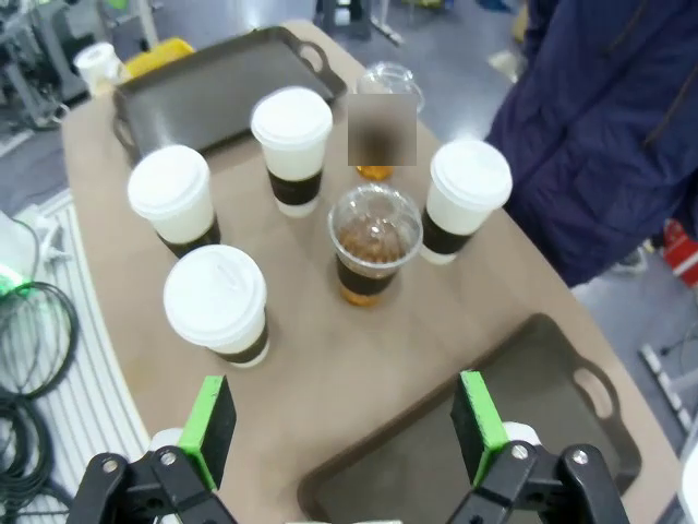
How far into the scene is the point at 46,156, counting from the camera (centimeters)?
160.6cm
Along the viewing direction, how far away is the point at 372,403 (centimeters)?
44.4cm
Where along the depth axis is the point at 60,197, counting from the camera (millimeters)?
697mm
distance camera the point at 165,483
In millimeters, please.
78mm
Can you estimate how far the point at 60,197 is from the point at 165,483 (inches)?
34.9in
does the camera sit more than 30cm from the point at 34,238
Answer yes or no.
yes
